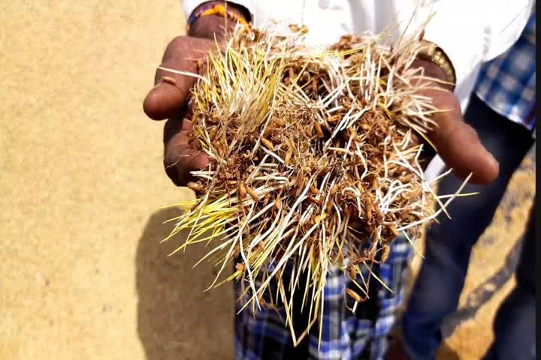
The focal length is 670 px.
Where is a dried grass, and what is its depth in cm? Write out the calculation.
Pixel: (307, 161)
Opposite edges: (260, 305), (348, 37)
Span in the image = √((348 - 260)² + (305 - 37)²) = 282 px
Actual span ≈ 16.7 cm
Depth = focal length · actual span / span in the image = 670 · 16.7 / 282 = 39.7 cm
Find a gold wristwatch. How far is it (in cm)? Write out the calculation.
Pixel: (438, 59)
Opposite edges: (421, 41), (455, 84)
Span in the image = √((455 - 421)² + (84 - 41)²) = 55 px
Actual span ≈ 3.7 cm
Depth = focal length · actual span / span in the image = 670 · 3.7 / 55 = 45.1 cm
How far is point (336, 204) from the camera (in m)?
0.384
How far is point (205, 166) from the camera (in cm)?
38.9
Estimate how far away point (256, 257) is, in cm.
38.9
